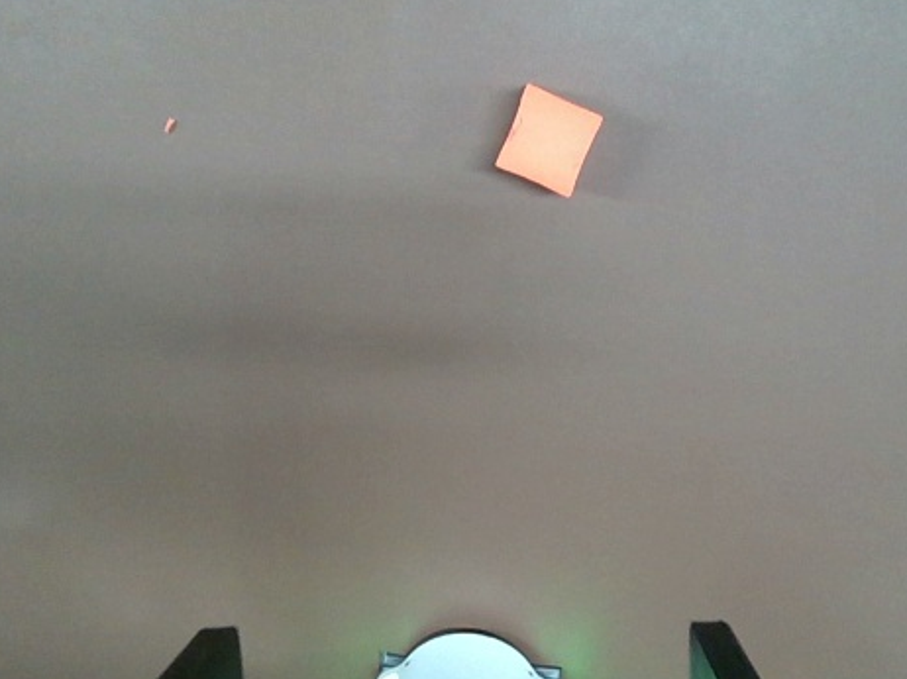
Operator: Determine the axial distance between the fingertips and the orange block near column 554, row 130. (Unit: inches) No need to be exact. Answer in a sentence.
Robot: In the pointing direction, the distance still to close between the jaws and the orange block near column 554, row 130 is 16 in.
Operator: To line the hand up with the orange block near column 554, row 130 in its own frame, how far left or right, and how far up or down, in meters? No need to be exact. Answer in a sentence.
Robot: The in-plane displacement from the gripper axis to the orange block near column 554, row 130 amounts to 0.04 m right and 0.18 m up.
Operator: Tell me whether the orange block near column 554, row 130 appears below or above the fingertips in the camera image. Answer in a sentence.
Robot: The orange block near column 554, row 130 appears above the fingertips in the camera image.
